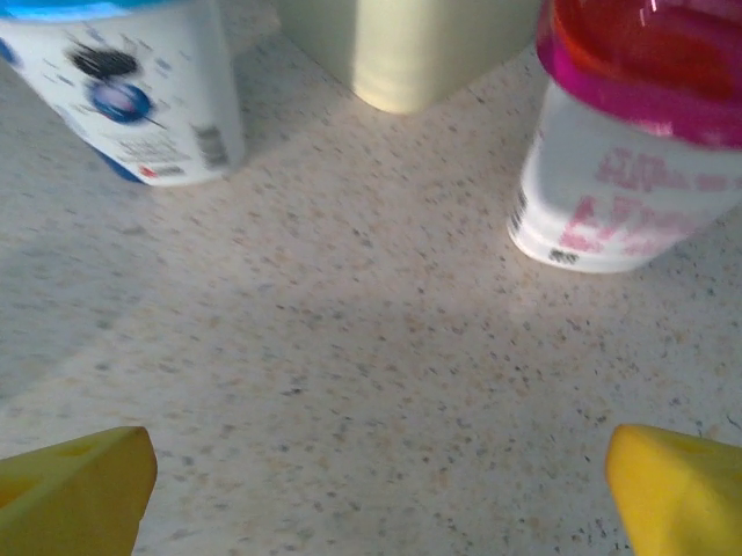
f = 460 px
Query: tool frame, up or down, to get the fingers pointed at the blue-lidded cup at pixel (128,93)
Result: Up.
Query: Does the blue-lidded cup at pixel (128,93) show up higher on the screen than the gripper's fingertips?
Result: Yes.
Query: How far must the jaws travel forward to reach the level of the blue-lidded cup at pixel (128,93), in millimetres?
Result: 99 millimetres.
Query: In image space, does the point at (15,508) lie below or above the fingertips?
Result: Below.
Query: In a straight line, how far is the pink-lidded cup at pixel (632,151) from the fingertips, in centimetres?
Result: 10.1 centimetres.
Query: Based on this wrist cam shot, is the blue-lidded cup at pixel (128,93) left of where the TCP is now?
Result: Yes.
